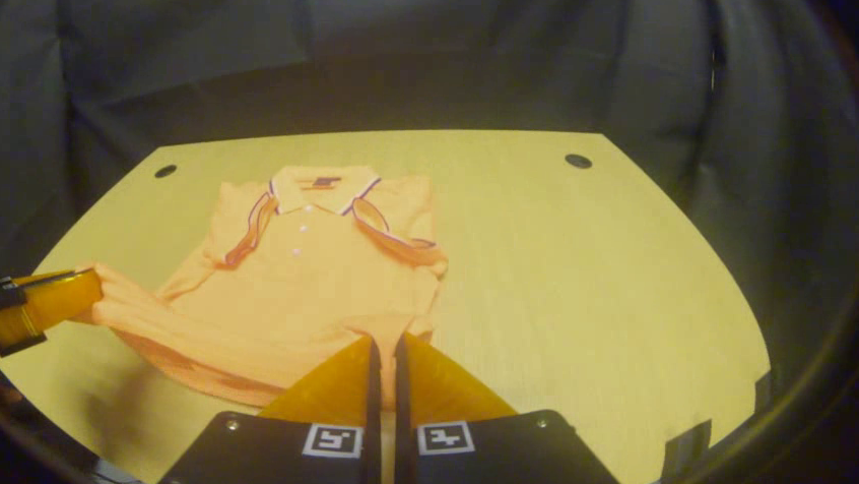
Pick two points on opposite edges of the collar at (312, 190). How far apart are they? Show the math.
True span ≈ 15.1 cm
Endpoints: (269, 191), (369, 189)
Span in pixels = √((369 - 269)² + (191 - 189)²) = 100 px
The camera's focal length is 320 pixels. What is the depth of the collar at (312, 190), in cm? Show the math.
Distance = focal length × true span / span in pixels = 320 × 15.1 / 100 = 48.3 cm
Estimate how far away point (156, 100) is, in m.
0.624
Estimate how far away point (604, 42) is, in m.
0.479
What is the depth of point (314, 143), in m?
0.618
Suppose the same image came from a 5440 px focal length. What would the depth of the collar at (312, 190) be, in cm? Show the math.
Distance = focal length × true span / span in pixels = 5440 × 15.1 / 100 = 821.4 cm
